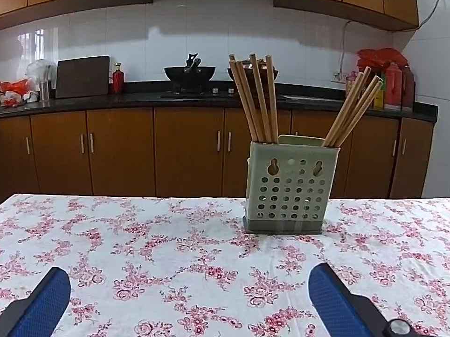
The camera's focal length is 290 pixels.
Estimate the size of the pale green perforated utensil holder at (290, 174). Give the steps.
Real size ≈ 15.5 cm
Edges: (286, 233), (295, 135)
Apparent size = √((295 − 286)² + (233 − 135)²) = 98 px
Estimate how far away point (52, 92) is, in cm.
193.6
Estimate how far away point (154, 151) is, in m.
1.558
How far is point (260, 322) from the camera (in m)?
0.258
